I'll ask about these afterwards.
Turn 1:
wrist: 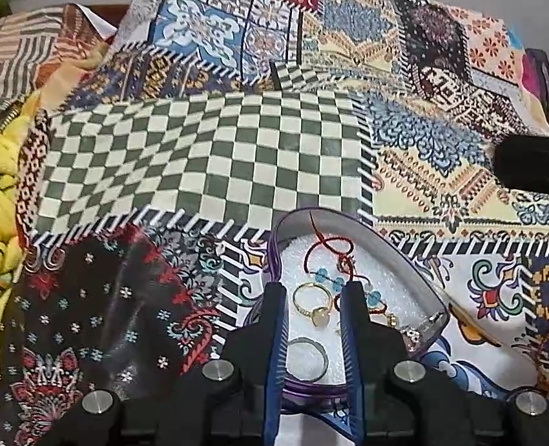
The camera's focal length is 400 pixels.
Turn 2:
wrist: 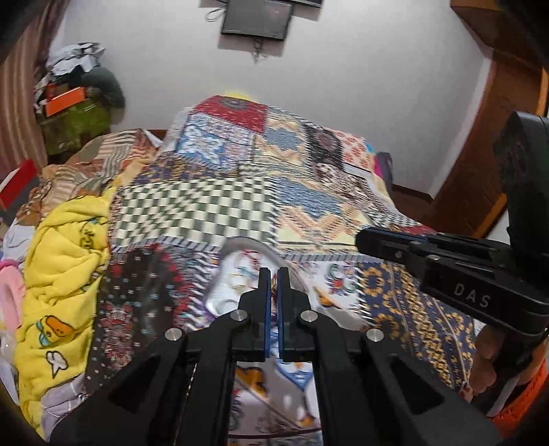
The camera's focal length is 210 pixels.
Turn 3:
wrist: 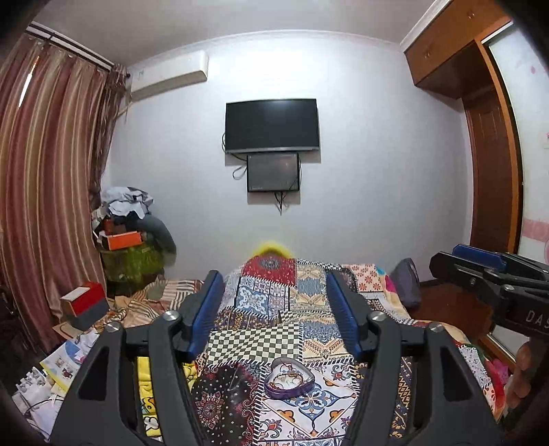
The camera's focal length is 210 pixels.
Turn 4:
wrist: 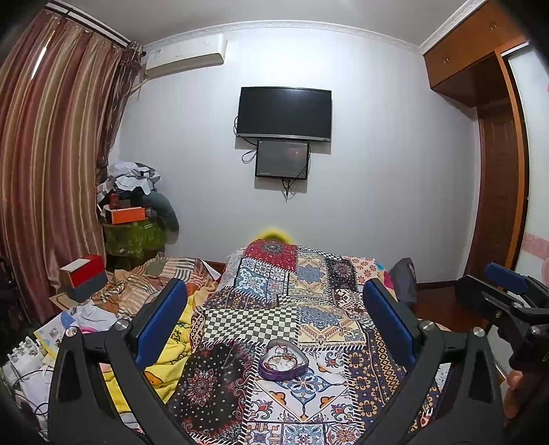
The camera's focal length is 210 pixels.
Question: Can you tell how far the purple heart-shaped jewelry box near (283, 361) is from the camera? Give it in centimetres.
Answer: ~36.7 cm

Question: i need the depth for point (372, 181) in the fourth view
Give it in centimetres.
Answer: ~157.8 cm

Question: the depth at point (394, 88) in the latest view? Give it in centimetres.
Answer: ~139.1 cm

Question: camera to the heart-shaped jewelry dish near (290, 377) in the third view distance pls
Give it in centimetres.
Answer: ~34.6 cm

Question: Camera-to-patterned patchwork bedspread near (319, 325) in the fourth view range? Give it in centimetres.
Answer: ~48.2 cm

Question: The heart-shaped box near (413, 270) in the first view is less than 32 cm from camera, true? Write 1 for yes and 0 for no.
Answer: 1

